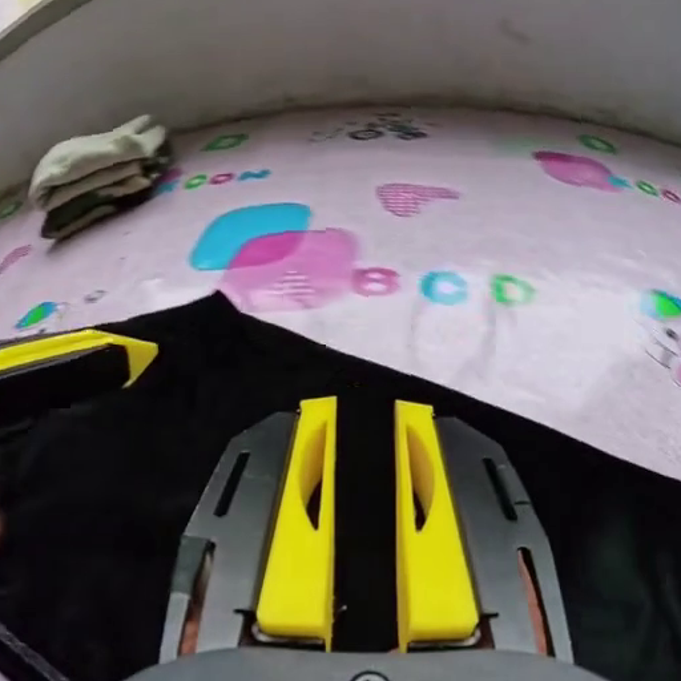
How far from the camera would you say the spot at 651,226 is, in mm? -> 447 mm
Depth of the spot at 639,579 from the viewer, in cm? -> 14.8 cm
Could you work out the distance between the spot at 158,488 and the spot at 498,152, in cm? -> 72.0 cm
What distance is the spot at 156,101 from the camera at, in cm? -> 85.0 cm
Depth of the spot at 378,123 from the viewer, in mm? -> 744 mm
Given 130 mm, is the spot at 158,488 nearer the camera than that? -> no
